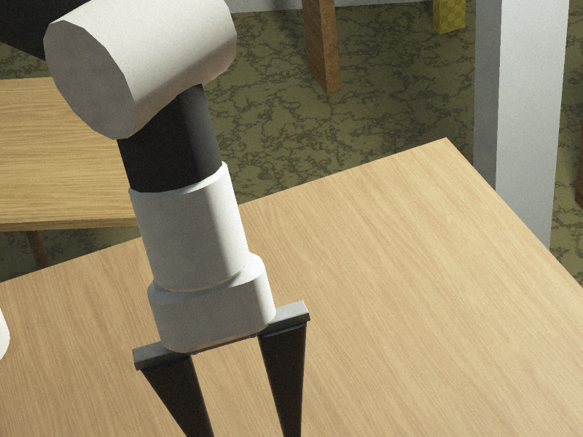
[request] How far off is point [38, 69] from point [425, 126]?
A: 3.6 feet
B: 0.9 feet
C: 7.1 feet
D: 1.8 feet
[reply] A
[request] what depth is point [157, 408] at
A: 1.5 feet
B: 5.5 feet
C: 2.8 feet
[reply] C
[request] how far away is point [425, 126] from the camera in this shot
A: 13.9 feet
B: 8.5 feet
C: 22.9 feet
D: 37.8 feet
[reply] B
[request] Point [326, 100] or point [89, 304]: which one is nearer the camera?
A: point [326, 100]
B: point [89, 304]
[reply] B
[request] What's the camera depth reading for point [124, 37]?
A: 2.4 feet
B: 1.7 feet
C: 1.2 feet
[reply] B
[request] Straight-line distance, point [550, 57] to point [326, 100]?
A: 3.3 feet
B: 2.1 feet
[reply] A
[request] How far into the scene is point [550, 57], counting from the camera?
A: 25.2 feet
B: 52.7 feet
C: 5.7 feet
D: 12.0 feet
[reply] C
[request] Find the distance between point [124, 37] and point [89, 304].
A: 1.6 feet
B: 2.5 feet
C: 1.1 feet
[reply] A
